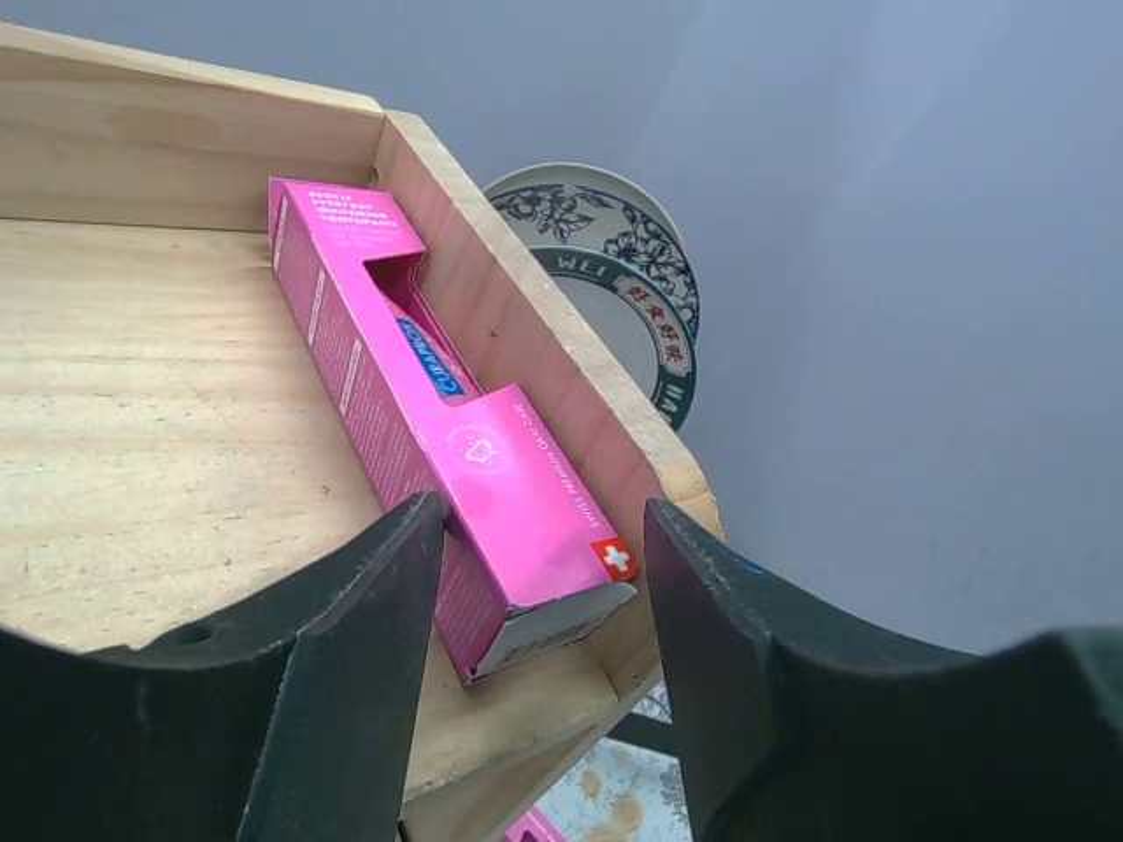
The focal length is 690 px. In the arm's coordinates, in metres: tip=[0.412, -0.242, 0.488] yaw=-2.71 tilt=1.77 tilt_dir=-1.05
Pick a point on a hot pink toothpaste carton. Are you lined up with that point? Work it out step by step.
Hot pink toothpaste carton: pixel (539, 565)
Where the gripper would land, going straight down: (533, 524)
Offset right in the picture ≈ 0.002 m
Offset up in the picture ≈ -0.010 m
Picture right, in the arm's axes = (cos(yaw), sin(yaw)) = (cos(-2.71), sin(-2.71)) = (-0.908, -0.418)
Picture up, in the arm's axes = (-sin(yaw), cos(yaw)) = (0.418, -0.908)
Move = offset right × picture right + offset up × picture up = 0.002 × (-0.908, -0.418) + (-0.010) × (0.418, -0.908) = (-0.006, 0.008) m
Target = tip + move = (0.412, -0.242) + (-0.006, 0.008) = (0.406, -0.234) m
Distance to move = √((-0.006)² + 0.008²) = 0.010 m
Lined up (within 0.02 m)? 0.010 < 0.02, so yes
